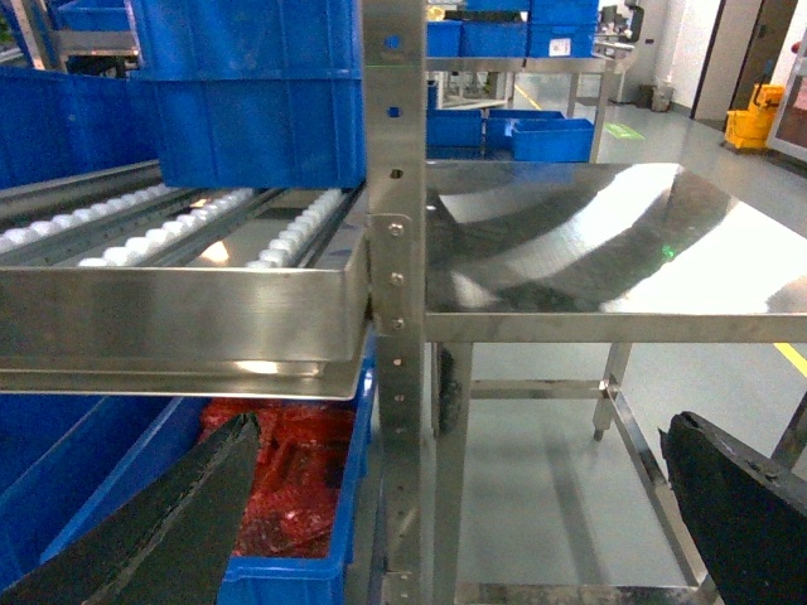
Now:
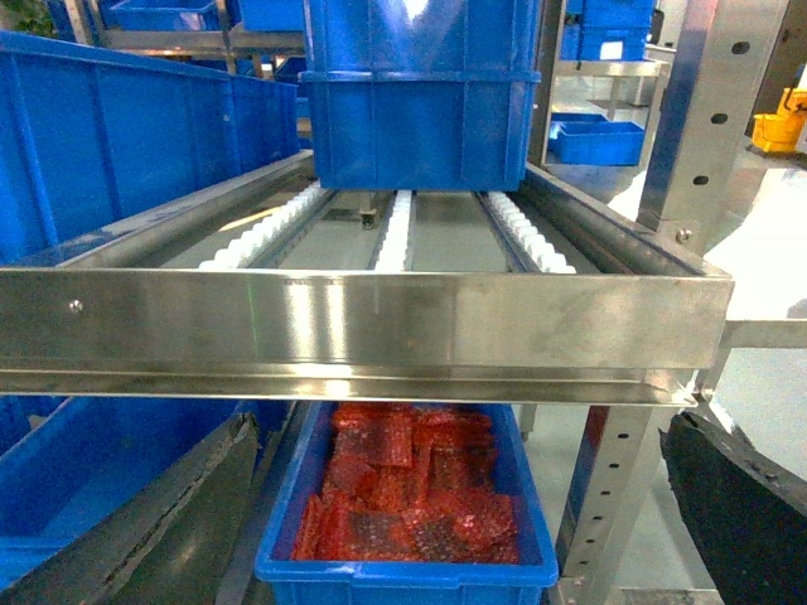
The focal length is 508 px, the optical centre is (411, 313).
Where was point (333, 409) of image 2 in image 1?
[203, 405]
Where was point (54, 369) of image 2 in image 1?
out of view
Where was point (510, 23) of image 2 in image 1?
[323, 21]
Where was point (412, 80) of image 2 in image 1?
[237, 78]
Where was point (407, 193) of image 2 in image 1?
[246, 191]
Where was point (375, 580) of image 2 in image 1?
hidden
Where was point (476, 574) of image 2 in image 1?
[257, 566]
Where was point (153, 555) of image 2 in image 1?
on the gripper
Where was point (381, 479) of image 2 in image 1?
hidden
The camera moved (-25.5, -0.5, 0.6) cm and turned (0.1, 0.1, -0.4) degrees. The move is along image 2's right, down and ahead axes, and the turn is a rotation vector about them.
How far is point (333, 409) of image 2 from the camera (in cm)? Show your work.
Same point in image 1: (203, 405)
Lens distortion: small
With the camera's turn undone = (203, 405) rotated by (-0.1, -0.1, 0.4) degrees = (201, 405)
Shift in x = 201 - 333 = -132 px
Pixels from centre = 201 - 411 = -210 px
Depth = (focal length * move right - pixels from centre * move ahead) / shift = (508 * (-25.5) - (-210) * 0.6) / (-132) = (-12954 - (-126)) / (-132) = -12828 / (-132) = 97.2 cm
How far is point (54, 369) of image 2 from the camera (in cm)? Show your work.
Same point in image 1: out of view, so can't triangulate
Estimated depth ~ 35.8 cm
